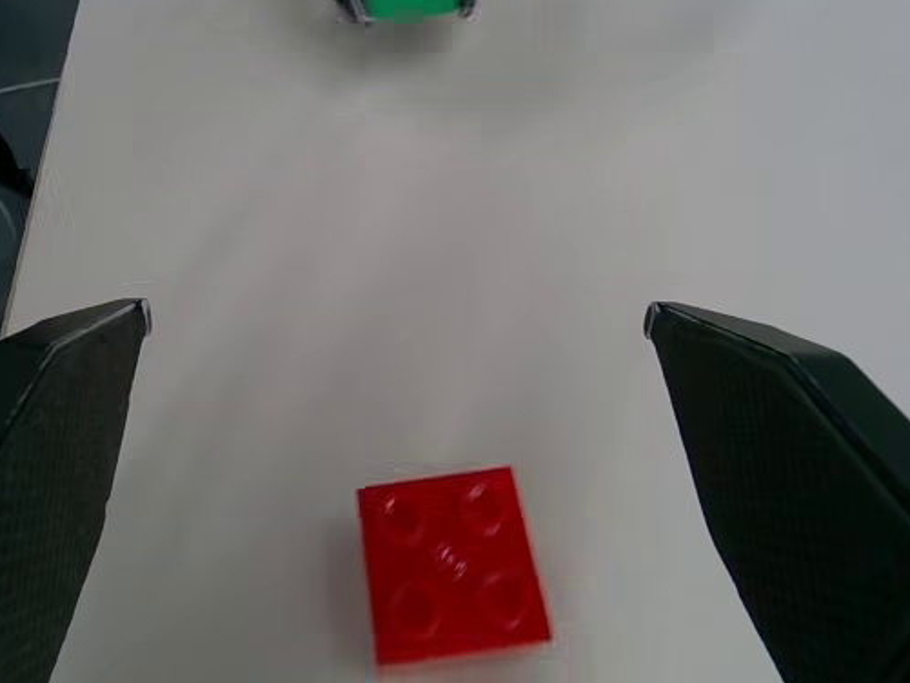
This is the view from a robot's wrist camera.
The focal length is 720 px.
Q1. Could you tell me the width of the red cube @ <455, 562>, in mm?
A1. 30 millimetres

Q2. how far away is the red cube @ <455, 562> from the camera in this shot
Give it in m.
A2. 0.127 metres

